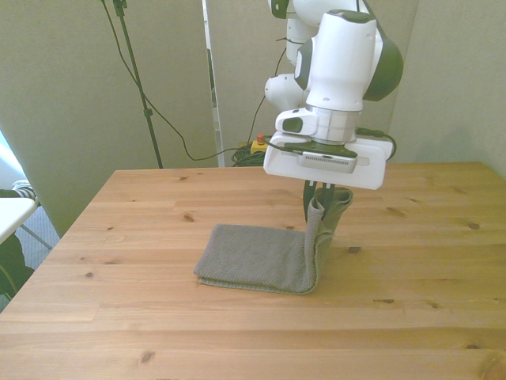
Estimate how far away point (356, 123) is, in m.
0.467
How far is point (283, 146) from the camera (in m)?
0.511
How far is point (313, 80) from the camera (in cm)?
45.9
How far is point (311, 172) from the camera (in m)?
0.517
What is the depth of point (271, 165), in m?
0.526
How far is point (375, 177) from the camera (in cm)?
50.0
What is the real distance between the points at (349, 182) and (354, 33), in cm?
22.3
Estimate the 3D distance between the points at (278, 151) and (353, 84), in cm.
15.4
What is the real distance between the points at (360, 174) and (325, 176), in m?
0.057
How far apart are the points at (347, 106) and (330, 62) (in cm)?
6.5
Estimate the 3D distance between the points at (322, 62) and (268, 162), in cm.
17.7
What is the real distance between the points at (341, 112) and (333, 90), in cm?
3.3
